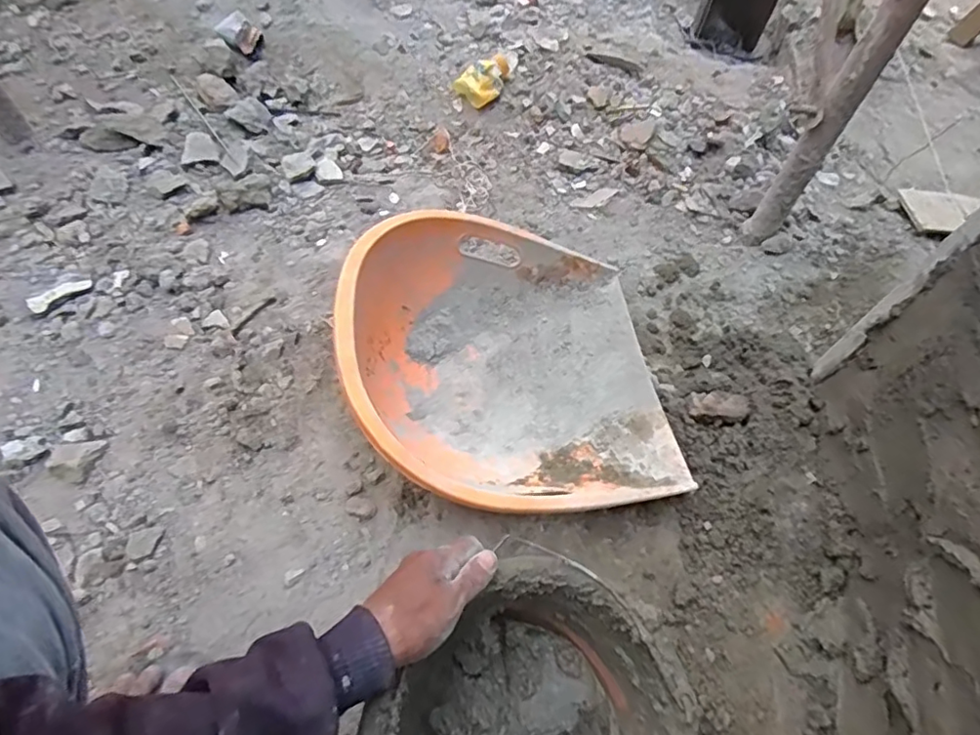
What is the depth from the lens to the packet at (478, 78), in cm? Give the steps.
Edges: (507, 57), (464, 102)
Physical size across the view: about 11.6 cm
Size in pixels = sqrt((507 - 464)^2 + (102 - 57)^2) = 62 px
Focal length: about 580 px
Depth = focal length * physical size / size in pixels = 580 * 11.6 / 62 = 108.5 cm
